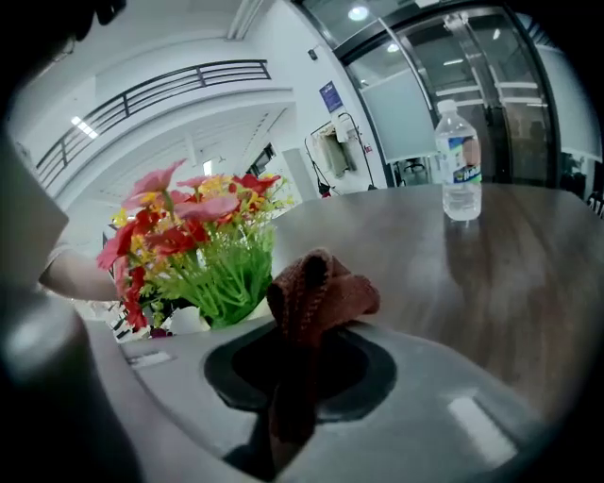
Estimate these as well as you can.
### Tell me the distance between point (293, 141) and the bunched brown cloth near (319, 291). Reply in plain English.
Straight-line distance, point (293, 141) to the bunched brown cloth near (319, 291): 3.44 meters.

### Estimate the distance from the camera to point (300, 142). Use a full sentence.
Relative to the camera, point (300, 142) sits at a depth of 2.57 meters.

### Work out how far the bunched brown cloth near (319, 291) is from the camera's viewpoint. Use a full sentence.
The depth of the bunched brown cloth near (319, 291) is 0.08 meters.

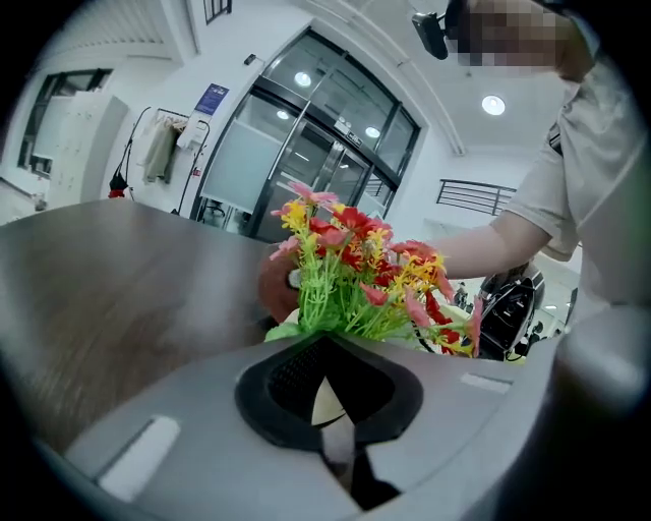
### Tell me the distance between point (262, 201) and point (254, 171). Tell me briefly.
Straight-line distance, point (262, 201) to point (254, 171): 0.51 meters.

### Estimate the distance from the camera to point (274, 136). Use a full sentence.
Relative to the camera, point (274, 136) sits at a depth of 2.01 meters.

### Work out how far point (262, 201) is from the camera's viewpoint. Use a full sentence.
The depth of point (262, 201) is 2.29 meters.

